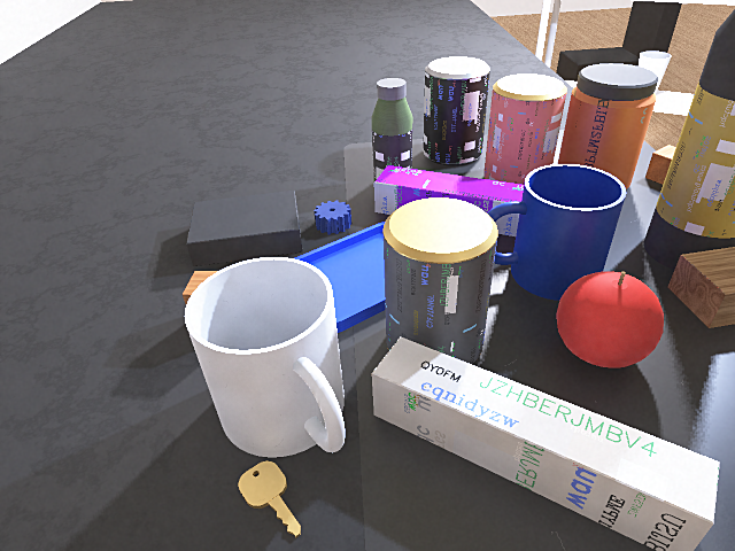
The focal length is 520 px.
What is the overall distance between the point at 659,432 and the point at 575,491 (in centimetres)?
9.0

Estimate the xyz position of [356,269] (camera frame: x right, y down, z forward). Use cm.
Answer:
(-1.0, -0.6, 47.9)

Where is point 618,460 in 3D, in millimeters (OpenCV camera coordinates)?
(131, 97, 272)

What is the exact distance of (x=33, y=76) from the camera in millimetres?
1017

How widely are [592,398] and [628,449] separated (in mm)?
82

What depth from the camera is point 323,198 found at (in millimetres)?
591

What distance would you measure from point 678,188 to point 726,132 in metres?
0.06

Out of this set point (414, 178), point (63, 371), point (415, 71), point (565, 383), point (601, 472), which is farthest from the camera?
point (415, 71)

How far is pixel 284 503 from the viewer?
0.30 meters

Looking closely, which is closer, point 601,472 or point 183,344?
point 601,472

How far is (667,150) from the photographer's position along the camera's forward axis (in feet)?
1.89

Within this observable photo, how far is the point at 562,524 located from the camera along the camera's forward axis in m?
0.29

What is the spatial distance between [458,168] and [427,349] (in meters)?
0.35

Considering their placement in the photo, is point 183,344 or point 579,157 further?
point 579,157

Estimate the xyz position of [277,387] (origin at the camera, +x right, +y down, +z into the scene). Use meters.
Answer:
(-0.051, 0.063, 0.292)

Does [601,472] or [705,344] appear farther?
[705,344]

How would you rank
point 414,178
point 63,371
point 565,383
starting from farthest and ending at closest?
point 414,178 → point 63,371 → point 565,383

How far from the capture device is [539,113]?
517 millimetres

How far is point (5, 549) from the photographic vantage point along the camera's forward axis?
0.29 m

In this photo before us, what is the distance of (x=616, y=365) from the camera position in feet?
1.16

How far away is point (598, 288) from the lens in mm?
352

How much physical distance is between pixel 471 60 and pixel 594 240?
1.020 ft

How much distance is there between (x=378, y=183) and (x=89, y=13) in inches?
55.15
